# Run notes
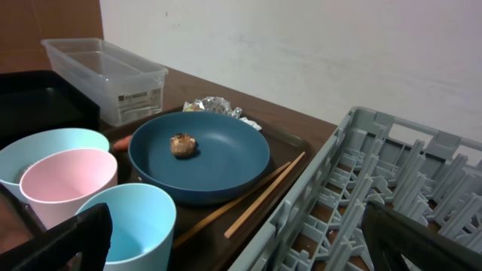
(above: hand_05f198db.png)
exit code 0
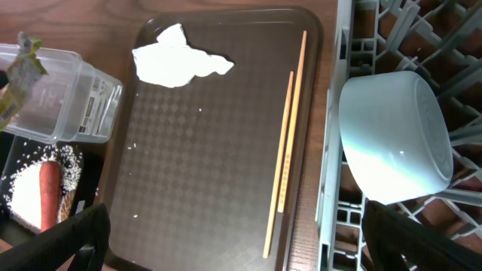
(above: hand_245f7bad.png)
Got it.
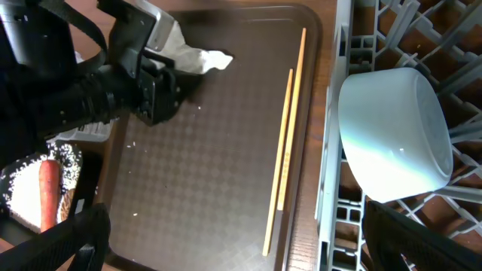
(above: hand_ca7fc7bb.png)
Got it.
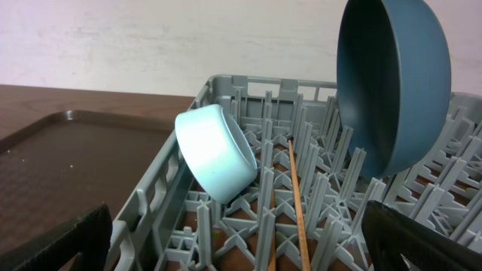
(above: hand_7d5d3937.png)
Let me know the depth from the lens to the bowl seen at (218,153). 23.8 centimeters.
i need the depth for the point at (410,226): 7.0 centimeters.
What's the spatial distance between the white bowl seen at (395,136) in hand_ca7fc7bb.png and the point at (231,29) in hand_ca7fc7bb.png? 28.1 centimeters.
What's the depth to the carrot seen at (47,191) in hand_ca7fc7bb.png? 41.3 centimeters.
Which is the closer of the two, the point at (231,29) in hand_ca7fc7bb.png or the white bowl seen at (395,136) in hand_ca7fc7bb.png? The white bowl seen at (395,136) in hand_ca7fc7bb.png.
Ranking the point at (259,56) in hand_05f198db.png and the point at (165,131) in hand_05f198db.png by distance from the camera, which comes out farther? The point at (259,56) in hand_05f198db.png.
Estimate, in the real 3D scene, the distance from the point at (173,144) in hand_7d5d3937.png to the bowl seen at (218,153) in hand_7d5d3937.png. 5.6 centimeters.
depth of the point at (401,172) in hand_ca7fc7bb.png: 17.5 centimeters.
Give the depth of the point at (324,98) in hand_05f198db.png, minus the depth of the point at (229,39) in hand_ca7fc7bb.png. 23.1 centimeters.
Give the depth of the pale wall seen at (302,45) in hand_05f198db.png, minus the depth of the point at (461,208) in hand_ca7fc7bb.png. 34.4 centimeters.
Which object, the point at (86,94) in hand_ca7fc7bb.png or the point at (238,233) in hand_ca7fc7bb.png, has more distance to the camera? The point at (238,233) in hand_ca7fc7bb.png.
